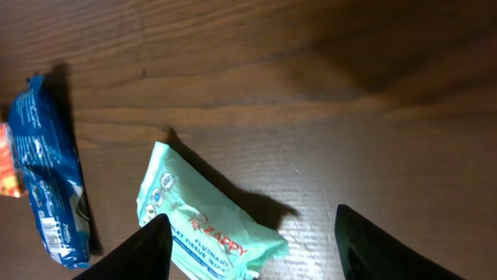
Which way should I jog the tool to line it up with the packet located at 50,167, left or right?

Should be left.

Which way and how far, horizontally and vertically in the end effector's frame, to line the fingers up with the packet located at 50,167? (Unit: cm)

Move 18.3 cm left and 4.9 cm down.

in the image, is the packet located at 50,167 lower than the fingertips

No.

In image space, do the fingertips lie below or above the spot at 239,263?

In the picture, the fingertips are above the spot at 239,263.

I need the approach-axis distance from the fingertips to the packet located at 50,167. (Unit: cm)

Something like 12.7 cm.

